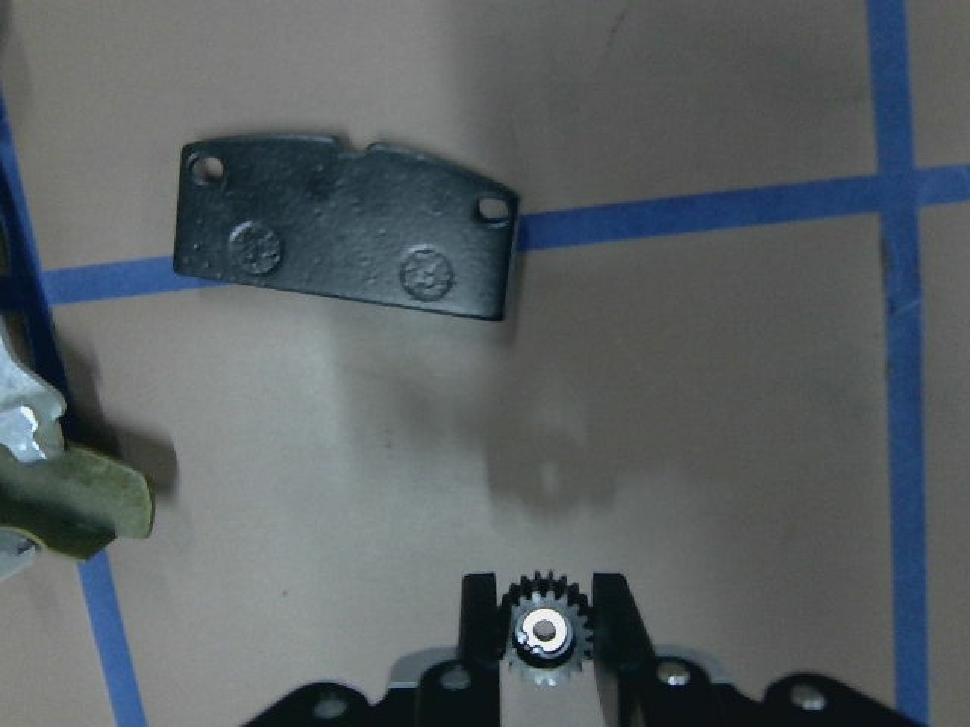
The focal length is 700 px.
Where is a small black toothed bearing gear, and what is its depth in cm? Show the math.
Position in the image: (547, 614)
Edges: (547, 576), (547, 683)
Span in the image = 683 − 576 = 107 px
Real span ≈ 2.2 cm
Distance from the camera = focal length × real span ÷ span in the image = 700 × 2.2 ÷ 107 = 14.4 cm
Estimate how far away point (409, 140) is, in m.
0.189
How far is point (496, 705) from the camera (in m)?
0.107
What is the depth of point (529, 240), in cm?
19.3
